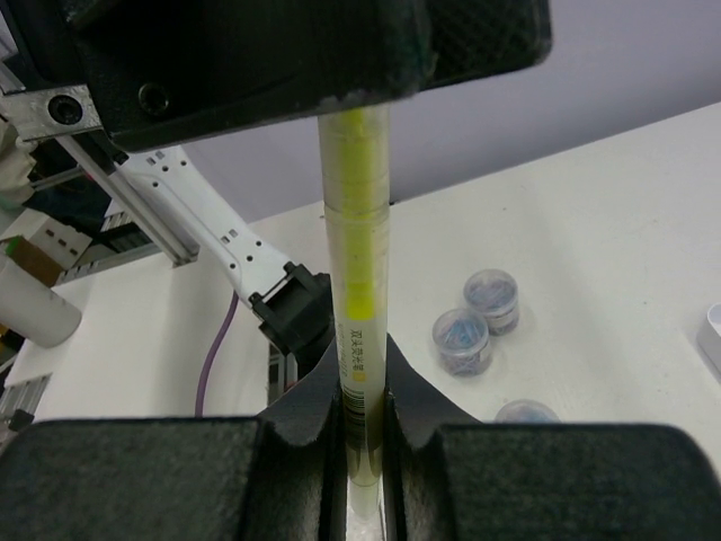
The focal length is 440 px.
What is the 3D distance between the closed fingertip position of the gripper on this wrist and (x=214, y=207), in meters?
0.338

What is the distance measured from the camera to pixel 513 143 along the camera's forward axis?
0.696m

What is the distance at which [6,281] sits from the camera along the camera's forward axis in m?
0.642

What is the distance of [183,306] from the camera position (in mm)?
698

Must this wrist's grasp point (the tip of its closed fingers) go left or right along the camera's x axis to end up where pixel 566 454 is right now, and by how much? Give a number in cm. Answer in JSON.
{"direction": "right", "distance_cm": 1.6}

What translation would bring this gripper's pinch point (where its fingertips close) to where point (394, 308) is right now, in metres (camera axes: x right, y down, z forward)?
(0.035, 0.022, 0.430)

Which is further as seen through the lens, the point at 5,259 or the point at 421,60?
the point at 5,259

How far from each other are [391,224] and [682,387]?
1.360ft

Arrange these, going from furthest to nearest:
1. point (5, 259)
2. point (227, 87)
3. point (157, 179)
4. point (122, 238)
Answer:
point (122, 238) > point (5, 259) > point (157, 179) > point (227, 87)

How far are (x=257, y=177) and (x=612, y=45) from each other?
0.542 metres

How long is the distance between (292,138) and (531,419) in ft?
1.627

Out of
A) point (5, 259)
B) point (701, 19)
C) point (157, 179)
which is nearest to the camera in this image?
point (157, 179)

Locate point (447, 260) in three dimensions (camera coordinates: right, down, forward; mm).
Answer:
(106, -22, 600)

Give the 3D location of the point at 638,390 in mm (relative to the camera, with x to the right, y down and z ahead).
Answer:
(262, 110, 428)

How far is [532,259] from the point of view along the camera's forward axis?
559mm

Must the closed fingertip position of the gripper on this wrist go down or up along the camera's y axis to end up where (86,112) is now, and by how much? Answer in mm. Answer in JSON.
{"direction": "up", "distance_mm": 53}

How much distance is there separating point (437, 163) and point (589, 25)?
270 mm

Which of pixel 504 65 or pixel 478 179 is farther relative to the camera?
pixel 478 179

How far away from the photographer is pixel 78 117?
0.094 metres

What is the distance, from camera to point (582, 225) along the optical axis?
0.567 m

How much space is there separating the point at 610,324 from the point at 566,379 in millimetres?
82

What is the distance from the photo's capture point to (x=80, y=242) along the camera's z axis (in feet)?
7.797

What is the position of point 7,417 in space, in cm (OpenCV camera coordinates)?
(-52.8, 20.4, 63.9)

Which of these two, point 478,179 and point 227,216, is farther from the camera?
point 478,179

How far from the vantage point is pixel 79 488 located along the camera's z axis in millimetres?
31

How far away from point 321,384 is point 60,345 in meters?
0.816

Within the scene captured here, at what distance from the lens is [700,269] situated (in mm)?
483
